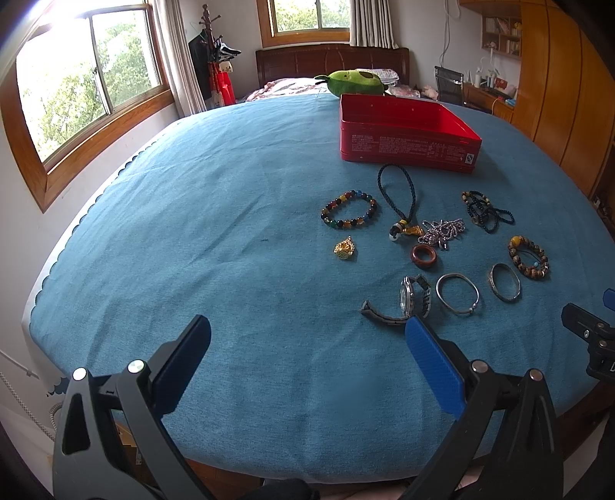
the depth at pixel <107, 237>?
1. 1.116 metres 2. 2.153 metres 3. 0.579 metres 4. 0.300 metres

4. 0.300 metres

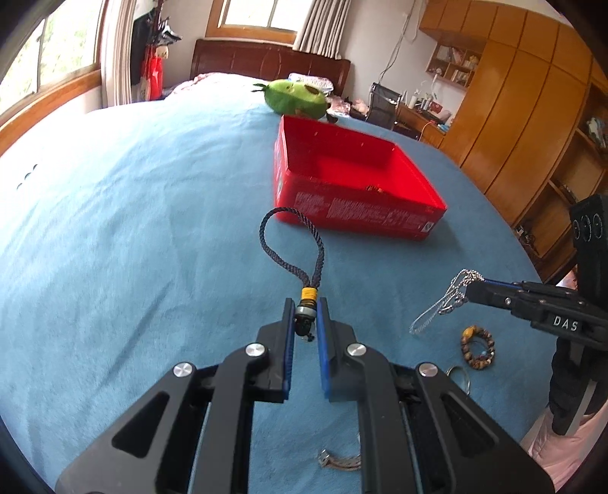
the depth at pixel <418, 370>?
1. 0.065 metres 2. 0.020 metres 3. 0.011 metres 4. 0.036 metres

1. 0.065 metres

